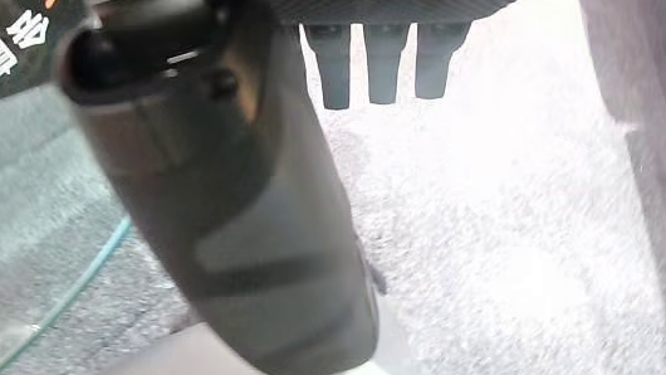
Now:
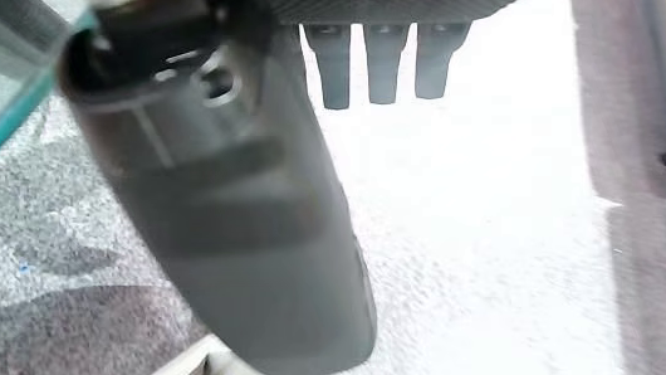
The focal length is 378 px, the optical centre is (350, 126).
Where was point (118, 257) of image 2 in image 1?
hidden
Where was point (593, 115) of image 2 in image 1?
[603, 47]
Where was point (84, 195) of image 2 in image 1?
hidden
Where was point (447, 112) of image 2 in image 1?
[458, 76]
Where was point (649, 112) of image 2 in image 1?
[662, 32]
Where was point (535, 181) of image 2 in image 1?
[550, 121]
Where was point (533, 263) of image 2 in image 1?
[556, 193]
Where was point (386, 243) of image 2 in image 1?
[421, 197]
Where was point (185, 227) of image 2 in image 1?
on the gripper
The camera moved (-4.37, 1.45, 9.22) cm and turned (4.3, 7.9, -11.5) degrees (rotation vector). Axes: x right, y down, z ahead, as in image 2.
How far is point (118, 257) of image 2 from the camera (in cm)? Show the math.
Same point in image 1: hidden, so can't triangulate
Depth ~ 42.3 cm
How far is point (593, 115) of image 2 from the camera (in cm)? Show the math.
Same point in image 1: (603, 47)
Lens distortion: small
Without the rotation = (603, 47) rotated by (-4.3, -7.9, 11.5) degrees = (539, 123)
Shift in x = 539 - 593 = -54 px
Pixels from centre = 539 - 350 = 189 px
Depth = (focal length * move right - pixels from centre * move ahead) / shift = (378 * (-4.37) - 189 * 9.22) / (-54) = (-1651.86 - 1742.58) / (-54) = -3394.44 / (-54) = 62.9 cm
